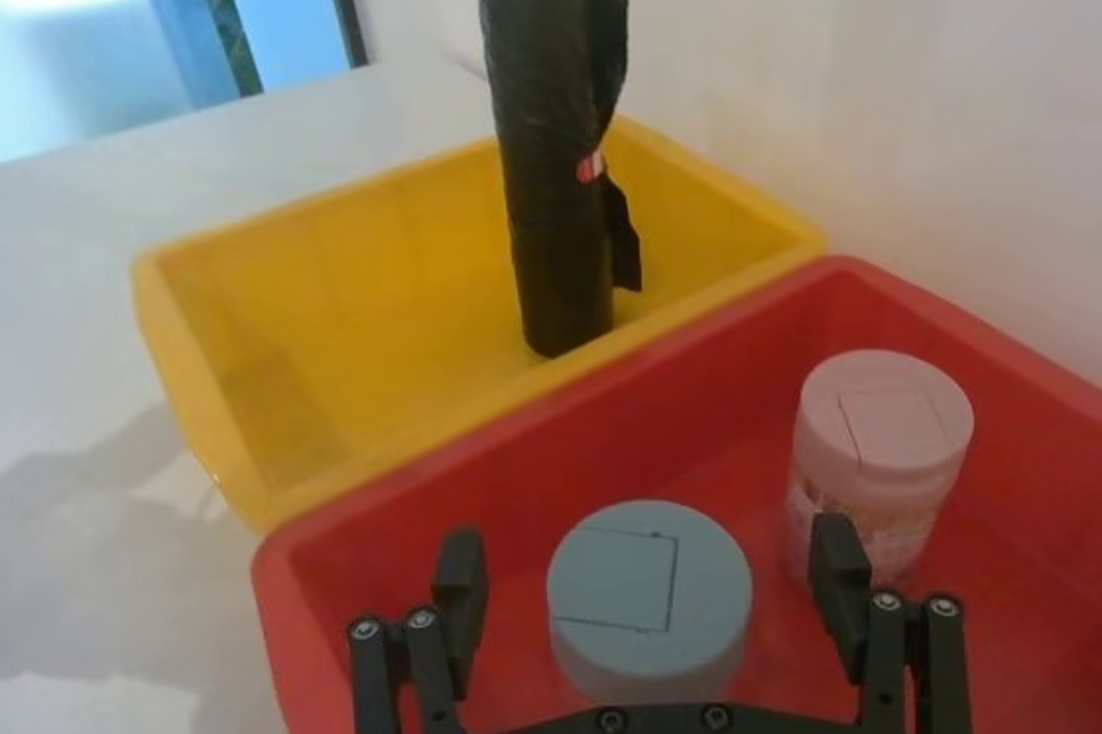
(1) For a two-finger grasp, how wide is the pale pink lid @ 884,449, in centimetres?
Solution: Roughly 4.8 centimetres.
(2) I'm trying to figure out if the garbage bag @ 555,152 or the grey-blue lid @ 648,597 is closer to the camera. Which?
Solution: The grey-blue lid is closest.
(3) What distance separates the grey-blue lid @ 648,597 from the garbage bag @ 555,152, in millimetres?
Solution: They're about 174 millimetres apart.
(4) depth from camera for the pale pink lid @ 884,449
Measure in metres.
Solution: It's roughly 0.210 metres from the lens.
